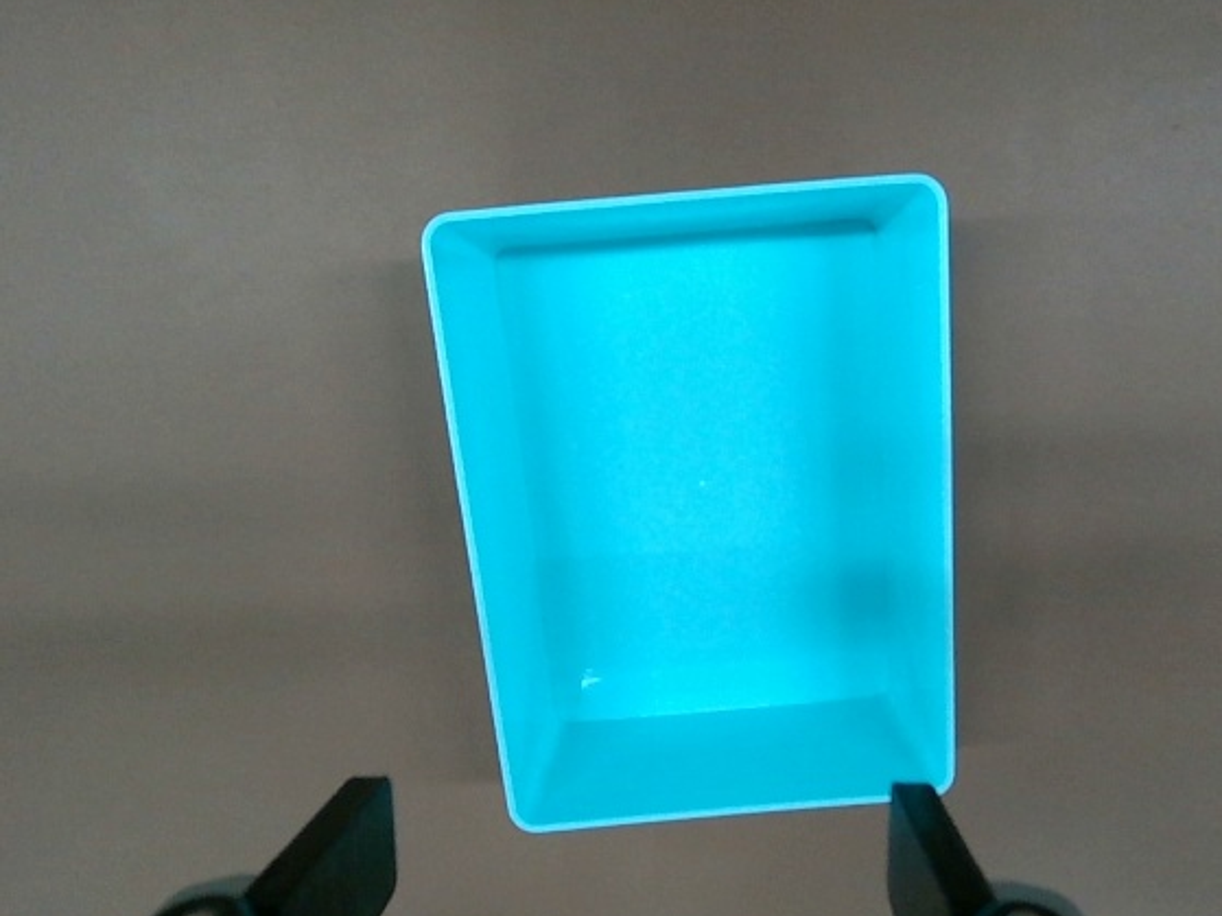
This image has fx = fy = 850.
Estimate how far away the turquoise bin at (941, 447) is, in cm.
37.3
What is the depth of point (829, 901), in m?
0.510
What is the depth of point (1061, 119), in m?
0.413
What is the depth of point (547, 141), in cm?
41.1
